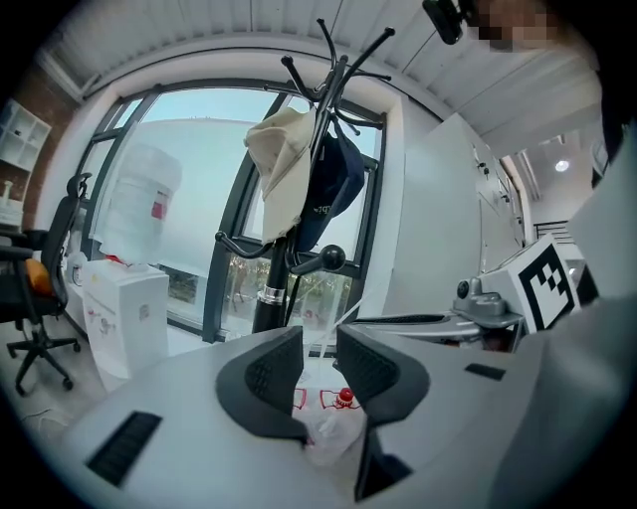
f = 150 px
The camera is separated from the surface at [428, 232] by 545 millimetres.
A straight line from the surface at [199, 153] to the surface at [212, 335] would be 1284 millimetres long.
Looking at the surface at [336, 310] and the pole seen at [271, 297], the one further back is the surface at [336, 310].
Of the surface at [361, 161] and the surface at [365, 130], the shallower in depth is the surface at [361, 161].
